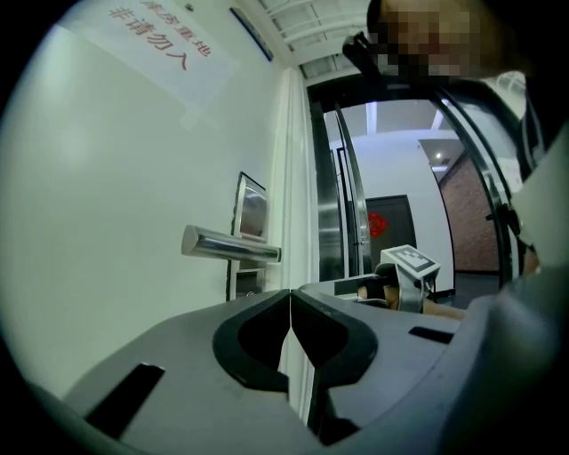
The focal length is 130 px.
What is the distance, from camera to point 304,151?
0.390 metres

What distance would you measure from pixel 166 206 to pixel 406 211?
4.902 metres

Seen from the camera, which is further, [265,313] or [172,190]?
[172,190]

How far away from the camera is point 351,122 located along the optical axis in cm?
359.0

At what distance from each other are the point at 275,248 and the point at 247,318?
0.343 feet

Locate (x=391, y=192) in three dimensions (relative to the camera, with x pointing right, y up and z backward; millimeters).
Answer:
(3232, 1057, -3413)

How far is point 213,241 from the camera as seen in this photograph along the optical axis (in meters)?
0.088

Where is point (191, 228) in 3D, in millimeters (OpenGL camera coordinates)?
(-65, -1, -81)

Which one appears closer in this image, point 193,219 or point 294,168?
point 193,219

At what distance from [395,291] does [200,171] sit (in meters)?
0.277

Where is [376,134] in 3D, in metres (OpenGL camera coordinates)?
(3.201, 3.269, -3.644)

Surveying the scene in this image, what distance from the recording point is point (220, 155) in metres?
0.177

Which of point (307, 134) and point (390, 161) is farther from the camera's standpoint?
point (390, 161)

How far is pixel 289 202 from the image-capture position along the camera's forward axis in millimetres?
293

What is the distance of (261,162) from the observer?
26.9cm

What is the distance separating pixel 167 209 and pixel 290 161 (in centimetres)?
28.9

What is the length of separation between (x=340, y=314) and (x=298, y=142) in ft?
1.432

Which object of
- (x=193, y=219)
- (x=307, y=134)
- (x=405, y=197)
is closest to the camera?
(x=193, y=219)

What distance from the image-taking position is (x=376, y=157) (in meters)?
3.629

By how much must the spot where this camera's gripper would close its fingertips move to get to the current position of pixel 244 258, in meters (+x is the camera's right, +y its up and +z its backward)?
(-0.047, 0.024, -0.011)

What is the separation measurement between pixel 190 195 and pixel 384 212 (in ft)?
15.041

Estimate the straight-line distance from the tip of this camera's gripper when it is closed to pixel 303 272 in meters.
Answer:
0.196

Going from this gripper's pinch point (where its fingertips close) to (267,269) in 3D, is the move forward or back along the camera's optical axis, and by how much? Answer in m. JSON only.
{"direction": "forward", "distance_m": 0.127}

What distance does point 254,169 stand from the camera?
0.247 metres

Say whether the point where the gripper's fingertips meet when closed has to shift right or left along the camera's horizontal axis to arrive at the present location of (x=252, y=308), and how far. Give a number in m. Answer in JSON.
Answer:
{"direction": "left", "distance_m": 0.028}

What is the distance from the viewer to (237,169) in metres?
0.208

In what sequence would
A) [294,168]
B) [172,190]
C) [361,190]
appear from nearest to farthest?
[172,190] < [294,168] < [361,190]
